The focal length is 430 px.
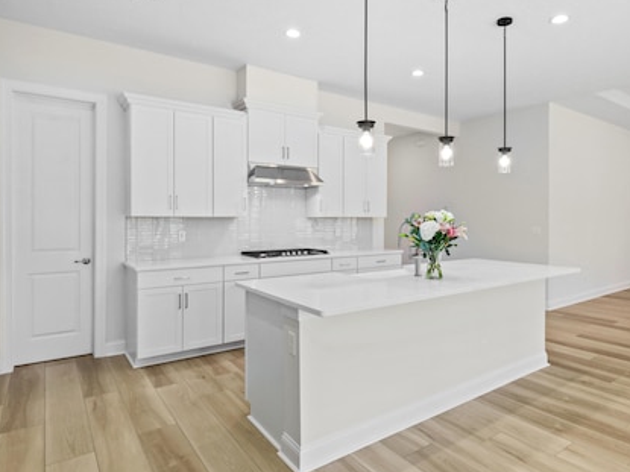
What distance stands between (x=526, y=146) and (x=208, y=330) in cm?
491

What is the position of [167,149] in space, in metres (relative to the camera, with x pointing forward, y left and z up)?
(4.23, 1.35, 0.82)

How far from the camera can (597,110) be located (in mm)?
5902

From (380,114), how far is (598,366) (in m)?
4.20

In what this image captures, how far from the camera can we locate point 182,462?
2.43 m

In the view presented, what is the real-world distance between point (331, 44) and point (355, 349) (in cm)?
286

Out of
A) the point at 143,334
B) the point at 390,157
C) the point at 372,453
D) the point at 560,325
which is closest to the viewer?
the point at 372,453

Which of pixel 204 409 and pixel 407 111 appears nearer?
pixel 204 409

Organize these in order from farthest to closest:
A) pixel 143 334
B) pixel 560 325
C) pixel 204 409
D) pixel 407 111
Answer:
pixel 407 111 → pixel 560 325 → pixel 143 334 → pixel 204 409

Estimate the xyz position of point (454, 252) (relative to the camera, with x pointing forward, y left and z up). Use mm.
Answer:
(7214, -2482, -292)

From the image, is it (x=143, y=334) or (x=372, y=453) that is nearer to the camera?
(x=372, y=453)

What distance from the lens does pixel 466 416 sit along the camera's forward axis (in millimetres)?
2744

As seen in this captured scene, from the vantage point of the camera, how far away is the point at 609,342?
417 cm

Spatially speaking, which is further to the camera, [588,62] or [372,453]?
[588,62]

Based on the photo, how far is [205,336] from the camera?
4147 mm

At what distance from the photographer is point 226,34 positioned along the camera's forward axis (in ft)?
12.6

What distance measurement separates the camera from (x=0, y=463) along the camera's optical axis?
253cm

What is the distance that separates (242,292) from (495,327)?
2393mm

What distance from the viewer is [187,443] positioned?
2.62m

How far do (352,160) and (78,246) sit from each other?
3.05 meters

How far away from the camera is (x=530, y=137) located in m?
5.79

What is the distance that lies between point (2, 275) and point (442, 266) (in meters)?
3.65

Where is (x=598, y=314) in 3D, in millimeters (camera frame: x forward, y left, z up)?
(5320, -3861, -1073)
